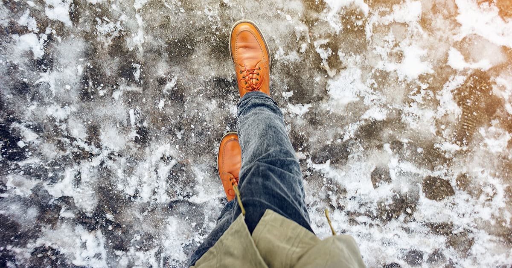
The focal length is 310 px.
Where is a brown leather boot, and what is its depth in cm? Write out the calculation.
Position in the image: (250, 57)
Opposite edges: (242, 19), (257, 90)
Span in the image = √((257 − 242)² + (90 − 19)²) = 73 px
Physical span ≈ 20.0 cm
Distance = focal length × physical span / span in the image = 310 × 20.0 / 73 = 84.9 cm
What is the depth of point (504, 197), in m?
0.90
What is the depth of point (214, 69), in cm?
88.4
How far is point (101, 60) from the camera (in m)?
0.86
